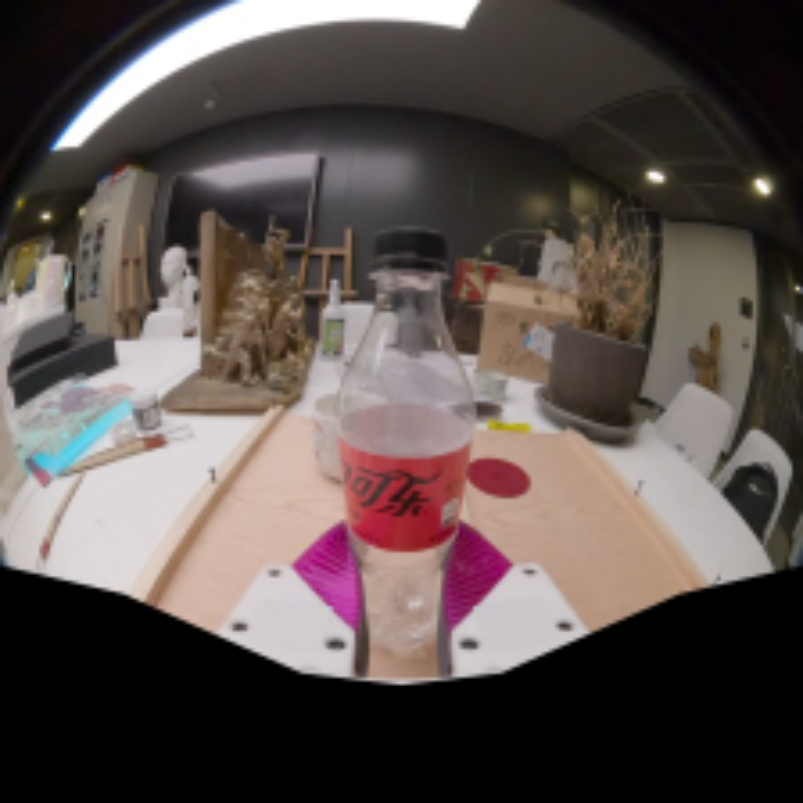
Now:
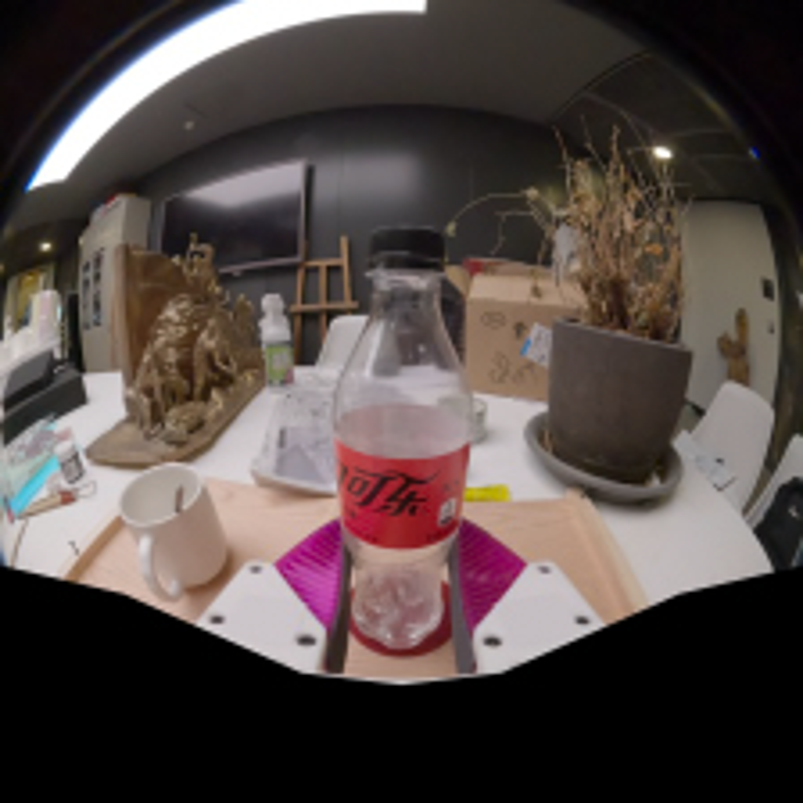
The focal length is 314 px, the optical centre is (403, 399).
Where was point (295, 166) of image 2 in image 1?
[308, 156]
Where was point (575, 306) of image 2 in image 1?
[569, 314]
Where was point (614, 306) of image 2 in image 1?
[597, 317]
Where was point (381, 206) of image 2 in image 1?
[386, 202]
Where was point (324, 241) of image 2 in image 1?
[329, 231]
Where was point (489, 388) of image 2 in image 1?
[498, 369]
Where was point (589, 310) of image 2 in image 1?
[581, 319]
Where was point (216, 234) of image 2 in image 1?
[224, 214]
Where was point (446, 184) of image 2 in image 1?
[448, 188]
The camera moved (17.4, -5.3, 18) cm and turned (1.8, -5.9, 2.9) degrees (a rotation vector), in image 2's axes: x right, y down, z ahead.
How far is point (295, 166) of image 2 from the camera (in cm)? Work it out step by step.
Match in image 1: (308, 156)
Lens distortion: too large to triangulate
Estimated depth ≈ 180.3 cm
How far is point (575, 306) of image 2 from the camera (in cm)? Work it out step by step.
Match in image 1: (569, 314)
Lens distortion: too large to triangulate
Estimated depth ≈ 56.2 cm
